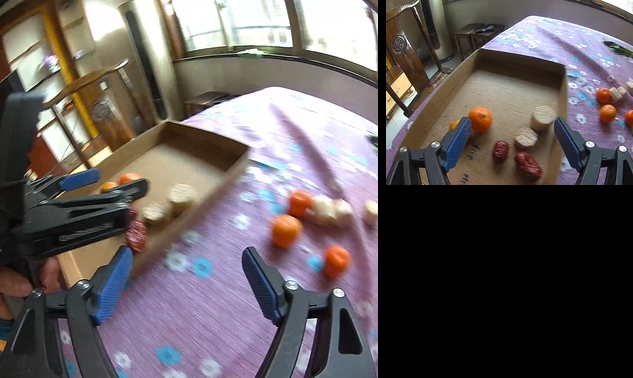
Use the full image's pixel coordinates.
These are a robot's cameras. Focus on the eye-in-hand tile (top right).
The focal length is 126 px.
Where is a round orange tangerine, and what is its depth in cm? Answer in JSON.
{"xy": [480, 119], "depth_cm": 16.2}
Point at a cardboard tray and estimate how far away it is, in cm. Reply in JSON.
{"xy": [562, 97], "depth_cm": 20.9}
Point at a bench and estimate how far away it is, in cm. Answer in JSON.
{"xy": [554, 44], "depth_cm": 39.4}
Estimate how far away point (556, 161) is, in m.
0.129
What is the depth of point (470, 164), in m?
0.141
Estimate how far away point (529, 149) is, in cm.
16.4
